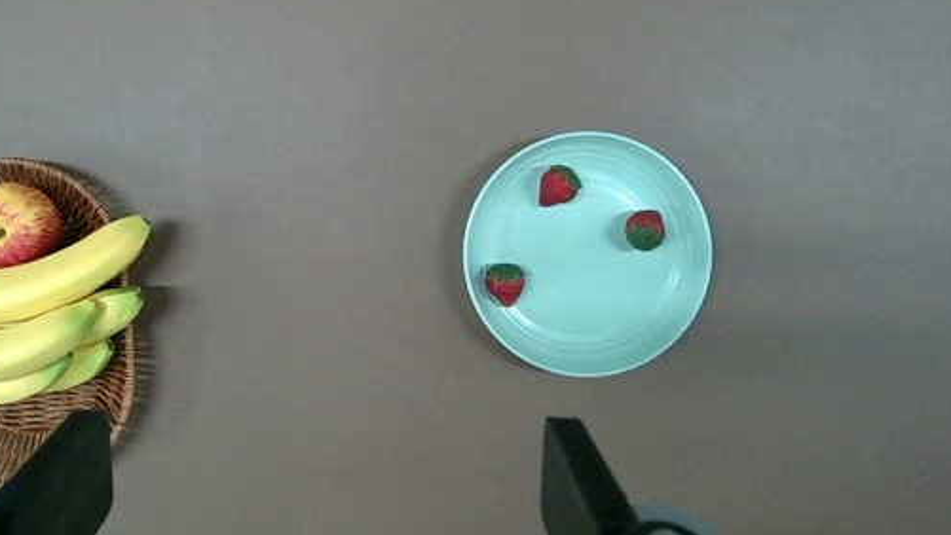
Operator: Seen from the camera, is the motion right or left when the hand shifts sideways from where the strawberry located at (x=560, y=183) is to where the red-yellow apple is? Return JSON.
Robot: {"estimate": "left"}
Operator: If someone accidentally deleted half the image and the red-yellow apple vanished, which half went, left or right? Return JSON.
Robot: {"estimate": "left"}
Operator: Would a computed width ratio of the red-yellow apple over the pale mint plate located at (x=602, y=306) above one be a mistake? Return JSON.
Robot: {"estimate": "yes"}
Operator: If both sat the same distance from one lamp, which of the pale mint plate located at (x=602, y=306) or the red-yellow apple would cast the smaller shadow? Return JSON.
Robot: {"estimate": "the red-yellow apple"}
